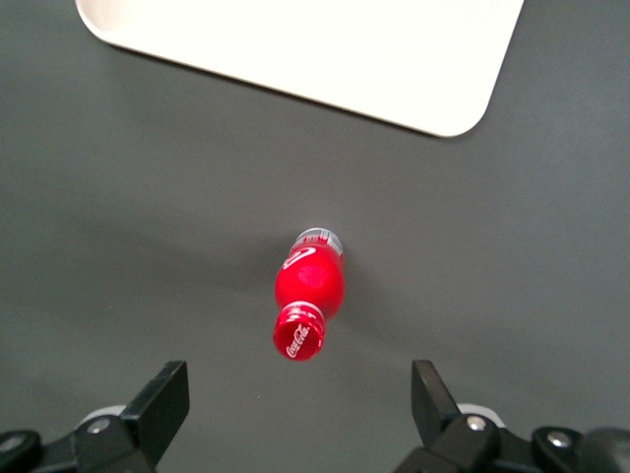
Please tell me the depth of the bottle as seen from the camera. Measure in inches.
10.5 inches
To point the jaws dead-on at the bottle, how much should they move horizontally and vertically in the gripper's own frame (inches)?
right: 0.1 inches and up: 0.3 inches
